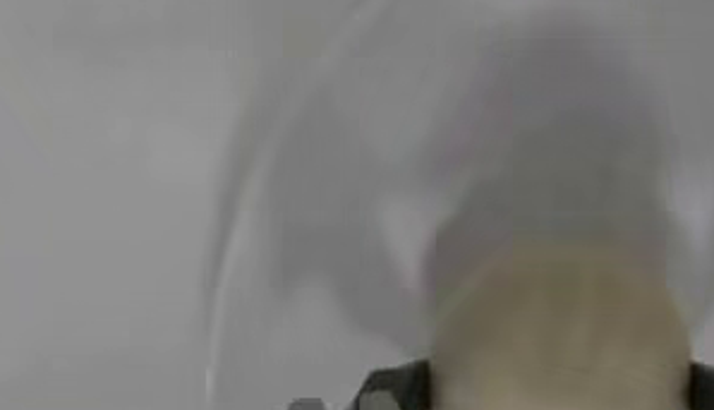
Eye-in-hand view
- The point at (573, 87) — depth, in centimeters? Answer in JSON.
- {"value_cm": 23.1}
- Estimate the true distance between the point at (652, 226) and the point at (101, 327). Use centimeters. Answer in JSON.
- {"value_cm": 17.1}
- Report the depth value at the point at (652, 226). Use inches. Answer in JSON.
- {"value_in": 9.2}
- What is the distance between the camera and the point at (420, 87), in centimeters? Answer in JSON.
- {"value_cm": 22.9}
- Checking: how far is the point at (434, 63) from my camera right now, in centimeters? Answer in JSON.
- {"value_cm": 22.8}
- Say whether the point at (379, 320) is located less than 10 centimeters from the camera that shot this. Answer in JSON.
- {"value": false}
